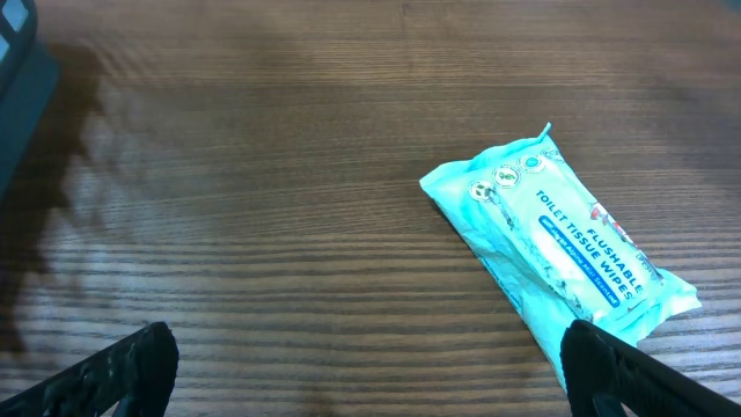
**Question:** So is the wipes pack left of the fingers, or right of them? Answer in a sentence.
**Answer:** It's right for the wipes pack.

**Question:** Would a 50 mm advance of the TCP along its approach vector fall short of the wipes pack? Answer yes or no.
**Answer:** Yes

